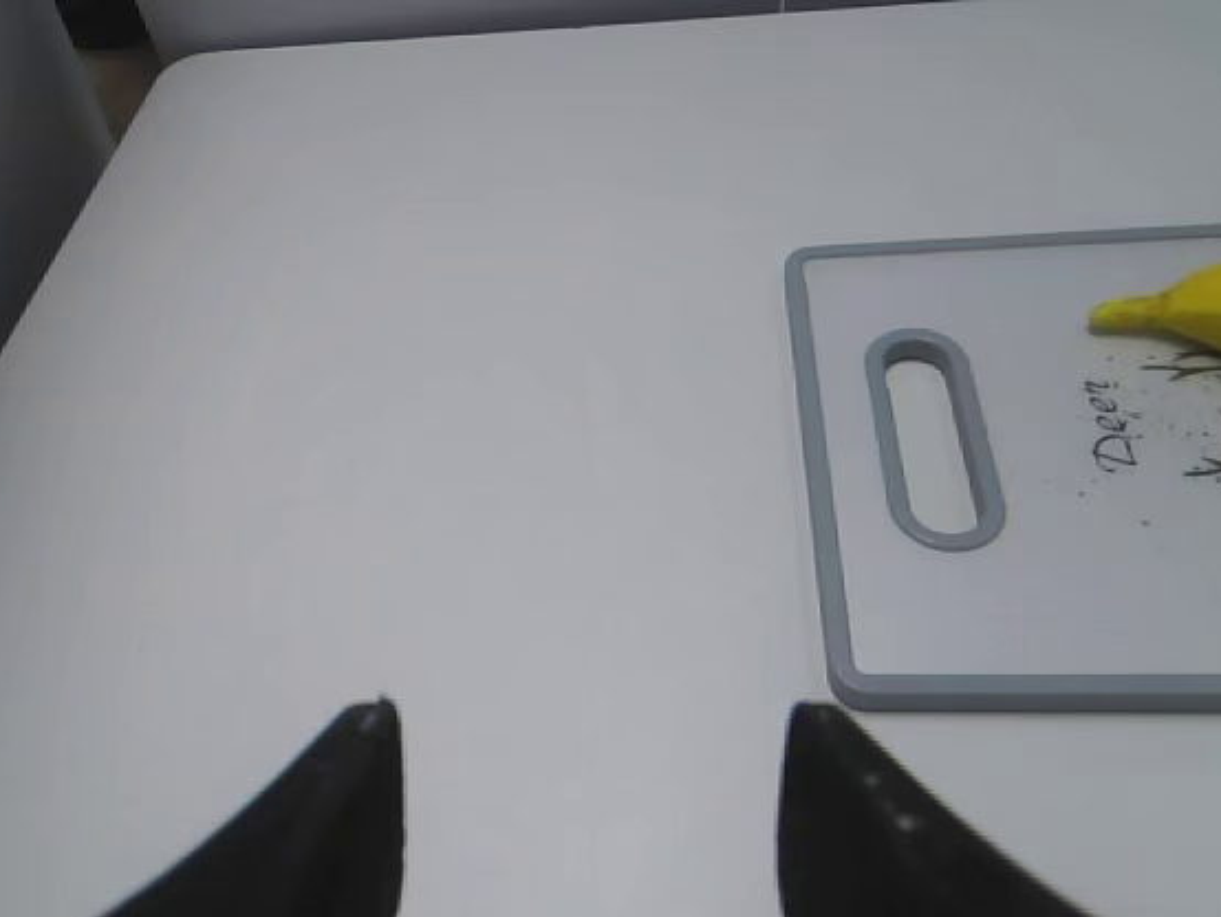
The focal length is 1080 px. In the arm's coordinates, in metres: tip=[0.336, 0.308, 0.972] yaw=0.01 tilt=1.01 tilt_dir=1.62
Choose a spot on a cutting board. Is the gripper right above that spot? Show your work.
Cutting board: pixel (1100, 578)
Going straight down, the gripper lands: below the picture
Error right in the picture ≈ 0.167 m
Error up in the picture ≈ 0.158 m
Picture right, in the arm's axes = (cos(yaw), sin(yaw)) = (cos(0.01), sin(0.01)) = (1.000, 0.010)
Picture up, in the arm's axes = (-sin(yaw), cos(yaw)) = (-0.010, 1.000)
Move = error right · picture right + error up · picture up = 0.167 · (1.000, 0.010) + 0.158 · (-0.010, 1.000) = (0.165, 0.160) m
Target = tip + move = (0.336, 0.308) + (0.165, 0.160) = (0.501, 0.468) m
Length of the move = √(0.165² + 0.160²) = 0.230 m
Lined up (within 0.02 m)? 0.230 ≥ 0.02, so no
